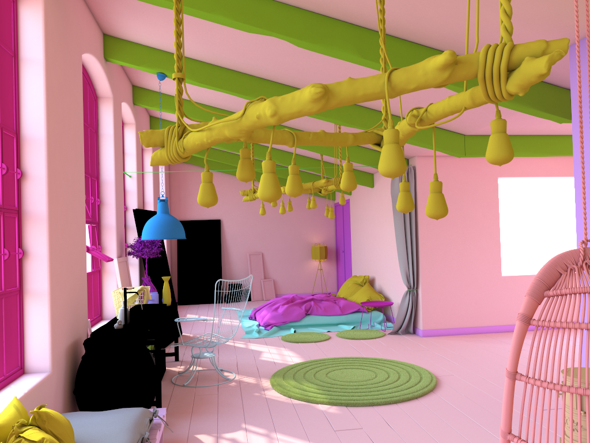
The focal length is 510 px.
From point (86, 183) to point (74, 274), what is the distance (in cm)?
170

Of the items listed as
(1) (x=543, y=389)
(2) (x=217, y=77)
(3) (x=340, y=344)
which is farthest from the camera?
(3) (x=340, y=344)

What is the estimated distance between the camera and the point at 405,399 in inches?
201

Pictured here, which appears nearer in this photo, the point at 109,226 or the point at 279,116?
the point at 279,116

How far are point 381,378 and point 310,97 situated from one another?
14.9ft

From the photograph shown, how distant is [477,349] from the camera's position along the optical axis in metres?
7.29

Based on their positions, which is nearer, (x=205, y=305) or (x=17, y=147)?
(x=17, y=147)

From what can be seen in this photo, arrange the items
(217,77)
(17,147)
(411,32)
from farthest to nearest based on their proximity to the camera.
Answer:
(217,77), (411,32), (17,147)

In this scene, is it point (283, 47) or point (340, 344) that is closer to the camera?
point (283, 47)

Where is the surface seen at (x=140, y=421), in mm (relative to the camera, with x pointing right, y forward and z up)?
(-1030, 3416, -1299)

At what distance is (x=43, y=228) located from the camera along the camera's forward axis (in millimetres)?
3907

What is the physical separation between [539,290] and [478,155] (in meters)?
5.12

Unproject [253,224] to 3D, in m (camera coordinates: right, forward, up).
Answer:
(-1.12, 13.92, 0.09)

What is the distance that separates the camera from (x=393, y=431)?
4.35 m

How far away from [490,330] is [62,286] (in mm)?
6742

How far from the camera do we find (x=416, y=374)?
5898mm

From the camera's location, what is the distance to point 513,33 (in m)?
3.90

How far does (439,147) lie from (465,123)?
48 cm

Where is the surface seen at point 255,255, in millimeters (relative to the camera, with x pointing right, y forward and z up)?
(-1067, 13813, -767)

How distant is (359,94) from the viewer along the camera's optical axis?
1.88 metres

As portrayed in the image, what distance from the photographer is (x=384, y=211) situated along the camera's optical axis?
10.0m

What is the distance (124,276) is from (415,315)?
15.5ft

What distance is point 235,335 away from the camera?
8.82 meters
